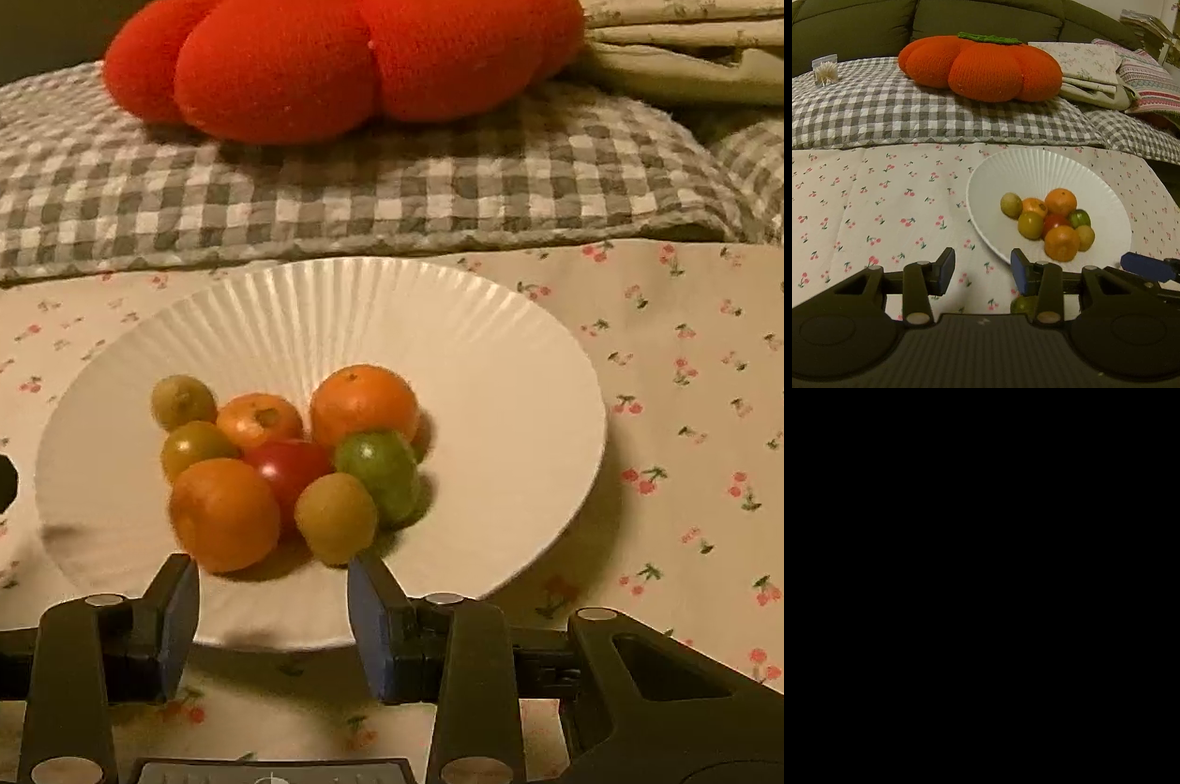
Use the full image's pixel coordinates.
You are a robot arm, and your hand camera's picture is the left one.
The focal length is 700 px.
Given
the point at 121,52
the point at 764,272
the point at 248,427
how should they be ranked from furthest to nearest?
1. the point at 121,52
2. the point at 764,272
3. the point at 248,427

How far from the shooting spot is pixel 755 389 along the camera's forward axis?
11.74 inches

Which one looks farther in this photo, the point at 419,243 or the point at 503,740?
the point at 419,243

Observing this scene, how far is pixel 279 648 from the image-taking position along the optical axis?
171 millimetres

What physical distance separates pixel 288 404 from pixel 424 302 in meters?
0.08

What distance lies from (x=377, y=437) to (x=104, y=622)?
0.15 m

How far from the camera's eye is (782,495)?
9.76 inches

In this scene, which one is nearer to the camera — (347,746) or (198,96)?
(347,746)

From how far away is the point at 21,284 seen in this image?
439 mm

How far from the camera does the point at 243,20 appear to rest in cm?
38.4

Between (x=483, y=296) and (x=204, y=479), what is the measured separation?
154mm

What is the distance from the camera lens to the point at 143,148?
17.90 inches

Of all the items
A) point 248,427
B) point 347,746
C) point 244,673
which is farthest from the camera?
point 248,427

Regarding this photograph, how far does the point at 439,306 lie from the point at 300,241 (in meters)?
0.13

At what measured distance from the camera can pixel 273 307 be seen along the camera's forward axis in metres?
0.33

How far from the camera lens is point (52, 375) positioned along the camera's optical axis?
13.76 inches

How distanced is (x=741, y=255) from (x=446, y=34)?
21.1 centimetres

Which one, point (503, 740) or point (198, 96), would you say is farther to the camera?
point (198, 96)

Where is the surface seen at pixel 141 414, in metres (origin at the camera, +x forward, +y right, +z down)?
(0.280, -0.105, 0.009)

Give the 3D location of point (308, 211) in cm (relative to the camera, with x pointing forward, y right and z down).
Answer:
(41.2, -4.9, -10.9)

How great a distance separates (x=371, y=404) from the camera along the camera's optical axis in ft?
0.84

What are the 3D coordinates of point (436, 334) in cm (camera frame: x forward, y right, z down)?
(30.8, 2.0, -2.5)

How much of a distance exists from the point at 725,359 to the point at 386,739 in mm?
240
